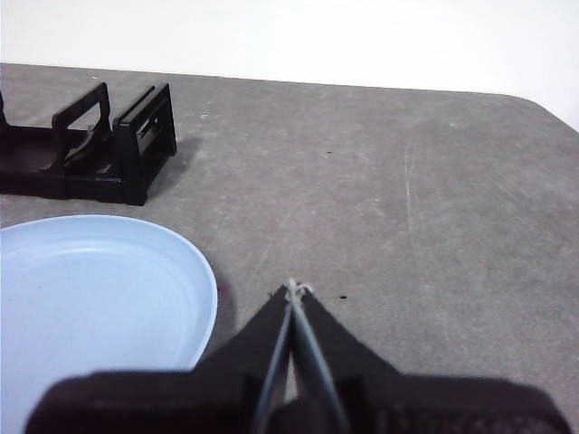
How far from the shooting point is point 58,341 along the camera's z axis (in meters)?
0.246

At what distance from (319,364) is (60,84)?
27.46 inches

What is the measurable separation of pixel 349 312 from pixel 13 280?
0.235 m

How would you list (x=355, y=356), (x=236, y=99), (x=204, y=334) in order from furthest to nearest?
(x=236, y=99) > (x=204, y=334) > (x=355, y=356)

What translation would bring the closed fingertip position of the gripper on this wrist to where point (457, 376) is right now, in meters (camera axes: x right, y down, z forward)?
(0.096, 0.071, 0.112)

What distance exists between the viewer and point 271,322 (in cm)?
10.1

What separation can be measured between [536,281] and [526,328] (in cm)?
5.6

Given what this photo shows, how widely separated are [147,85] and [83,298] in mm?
474

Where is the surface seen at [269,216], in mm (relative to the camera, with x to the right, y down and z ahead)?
(-25, 1, 372)

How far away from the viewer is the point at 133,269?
0.303m

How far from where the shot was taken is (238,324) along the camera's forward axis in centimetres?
26.9

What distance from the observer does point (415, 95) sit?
0.701m

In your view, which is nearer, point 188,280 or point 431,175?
point 188,280

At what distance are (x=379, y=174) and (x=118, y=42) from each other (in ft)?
1.699

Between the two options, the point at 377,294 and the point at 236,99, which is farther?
the point at 236,99

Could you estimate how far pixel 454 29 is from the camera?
0.668 meters

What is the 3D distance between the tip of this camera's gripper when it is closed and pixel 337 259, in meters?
0.197

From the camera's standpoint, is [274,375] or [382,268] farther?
[382,268]

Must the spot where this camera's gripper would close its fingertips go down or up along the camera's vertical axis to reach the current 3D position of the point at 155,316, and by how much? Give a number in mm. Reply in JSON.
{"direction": "down", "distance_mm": 40}

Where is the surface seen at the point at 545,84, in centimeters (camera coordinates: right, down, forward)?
(43.4, -22.9, 71.3)

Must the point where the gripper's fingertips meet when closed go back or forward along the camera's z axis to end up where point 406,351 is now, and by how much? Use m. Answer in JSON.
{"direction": "forward", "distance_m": 0.124}

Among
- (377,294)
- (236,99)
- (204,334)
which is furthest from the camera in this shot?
(236,99)

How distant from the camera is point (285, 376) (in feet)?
0.381

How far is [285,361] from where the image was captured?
0.112 m

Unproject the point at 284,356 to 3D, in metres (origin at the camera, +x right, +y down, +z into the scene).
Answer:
(-0.003, 0.038, 0.109)

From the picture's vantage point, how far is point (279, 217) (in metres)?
0.371

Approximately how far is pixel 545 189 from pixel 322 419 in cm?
46.1
